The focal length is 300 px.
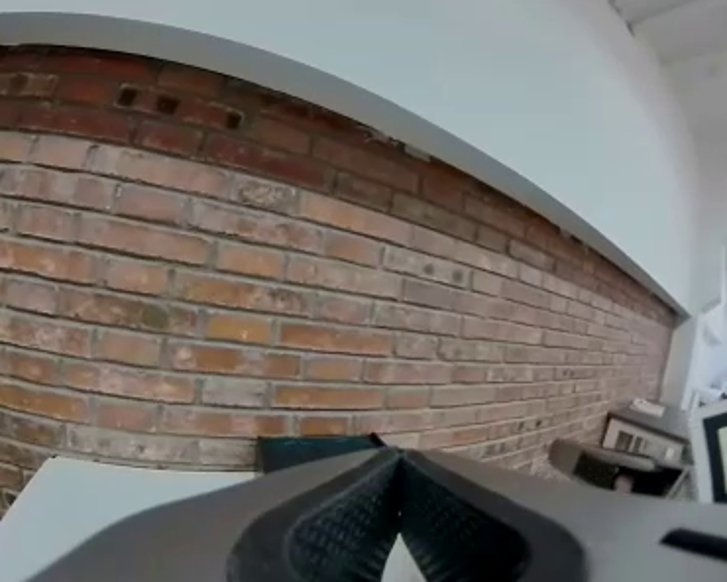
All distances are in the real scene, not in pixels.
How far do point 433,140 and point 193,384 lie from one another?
62.0 centimetres

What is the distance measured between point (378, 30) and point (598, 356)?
1.39 m

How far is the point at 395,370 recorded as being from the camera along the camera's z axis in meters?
0.63

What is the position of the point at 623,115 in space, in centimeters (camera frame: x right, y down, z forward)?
(99.5, -71.3, 81.0)

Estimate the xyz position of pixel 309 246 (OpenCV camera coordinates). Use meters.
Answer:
(-0.100, -0.082, 0.546)

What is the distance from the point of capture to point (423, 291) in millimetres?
648

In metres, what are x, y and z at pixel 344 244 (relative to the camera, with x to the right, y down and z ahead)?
(-0.037, -0.089, 0.572)

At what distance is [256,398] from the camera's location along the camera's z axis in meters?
0.52

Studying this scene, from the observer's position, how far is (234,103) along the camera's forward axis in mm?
473

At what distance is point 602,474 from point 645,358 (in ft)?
6.71

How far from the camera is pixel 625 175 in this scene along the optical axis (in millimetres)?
800

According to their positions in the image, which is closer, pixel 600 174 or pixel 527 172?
pixel 527 172

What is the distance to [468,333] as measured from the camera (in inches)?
27.93

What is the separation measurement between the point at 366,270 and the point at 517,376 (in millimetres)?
589

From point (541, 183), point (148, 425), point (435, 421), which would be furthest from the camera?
point (435, 421)

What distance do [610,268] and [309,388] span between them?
50.81 inches

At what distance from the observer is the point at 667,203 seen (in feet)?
3.48

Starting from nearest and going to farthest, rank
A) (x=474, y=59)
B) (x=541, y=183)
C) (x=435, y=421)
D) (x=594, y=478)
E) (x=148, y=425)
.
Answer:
(x=594, y=478), (x=148, y=425), (x=474, y=59), (x=541, y=183), (x=435, y=421)

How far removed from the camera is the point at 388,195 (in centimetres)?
60.1

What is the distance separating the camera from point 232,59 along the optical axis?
0.38 metres

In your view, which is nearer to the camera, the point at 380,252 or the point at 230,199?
the point at 230,199

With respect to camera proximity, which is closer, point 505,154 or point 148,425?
point 148,425

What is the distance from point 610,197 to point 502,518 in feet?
3.55
